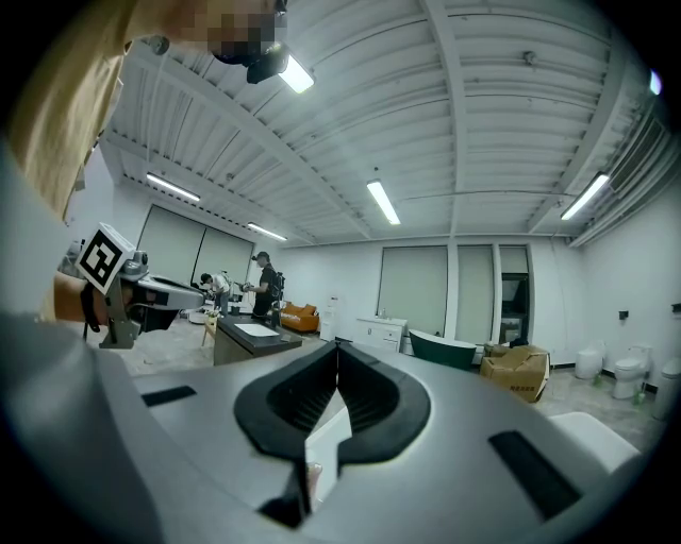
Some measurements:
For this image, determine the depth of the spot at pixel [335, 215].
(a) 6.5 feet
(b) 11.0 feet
b
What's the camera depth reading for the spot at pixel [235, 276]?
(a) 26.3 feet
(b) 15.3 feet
b
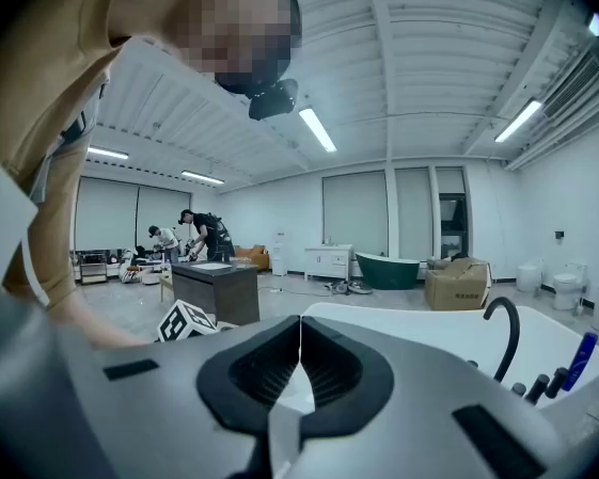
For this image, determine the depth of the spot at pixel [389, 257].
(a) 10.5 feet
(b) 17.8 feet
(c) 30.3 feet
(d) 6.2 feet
a
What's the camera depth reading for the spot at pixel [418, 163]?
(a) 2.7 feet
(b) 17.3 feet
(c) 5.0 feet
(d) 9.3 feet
d
